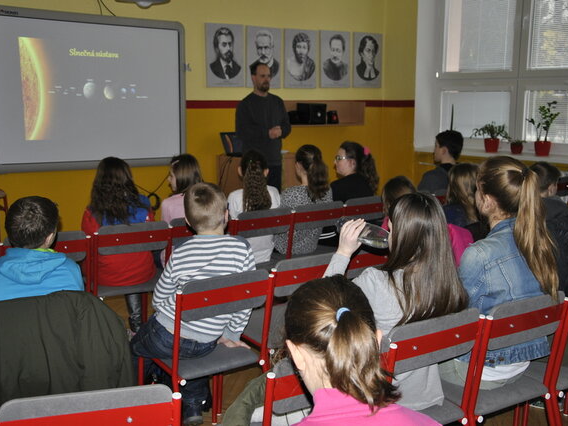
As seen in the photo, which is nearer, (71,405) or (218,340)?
(71,405)

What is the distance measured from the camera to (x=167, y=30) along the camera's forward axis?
5.96 meters

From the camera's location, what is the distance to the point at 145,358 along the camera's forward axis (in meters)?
2.70

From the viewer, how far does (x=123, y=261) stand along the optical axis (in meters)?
3.27

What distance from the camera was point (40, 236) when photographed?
7.05 feet

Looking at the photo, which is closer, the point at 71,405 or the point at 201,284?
the point at 71,405

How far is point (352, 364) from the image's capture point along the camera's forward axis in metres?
1.12

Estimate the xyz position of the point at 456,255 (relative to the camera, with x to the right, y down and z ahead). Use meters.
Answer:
(0.74, 0.18, 2.61)

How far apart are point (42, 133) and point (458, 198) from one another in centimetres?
389

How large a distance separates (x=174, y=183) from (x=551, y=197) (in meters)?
2.24

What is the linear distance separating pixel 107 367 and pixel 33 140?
13.8 ft

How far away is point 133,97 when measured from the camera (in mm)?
5942

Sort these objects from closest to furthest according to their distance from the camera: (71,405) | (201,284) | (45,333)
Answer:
(71,405) → (45,333) → (201,284)

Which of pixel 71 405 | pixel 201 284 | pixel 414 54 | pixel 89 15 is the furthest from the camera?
pixel 414 54

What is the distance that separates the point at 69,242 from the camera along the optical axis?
2976 millimetres

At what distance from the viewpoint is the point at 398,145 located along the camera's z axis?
7543 millimetres

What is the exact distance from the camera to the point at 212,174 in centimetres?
649

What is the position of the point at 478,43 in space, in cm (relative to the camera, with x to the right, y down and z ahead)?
(225, -196, 699)

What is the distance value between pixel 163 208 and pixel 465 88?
471 centimetres

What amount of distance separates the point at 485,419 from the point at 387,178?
200 inches

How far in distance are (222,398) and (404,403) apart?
4.19ft

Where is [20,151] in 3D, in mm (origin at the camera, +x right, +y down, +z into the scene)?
(-2353, -549, 5434)

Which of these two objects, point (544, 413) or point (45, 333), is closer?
point (45, 333)
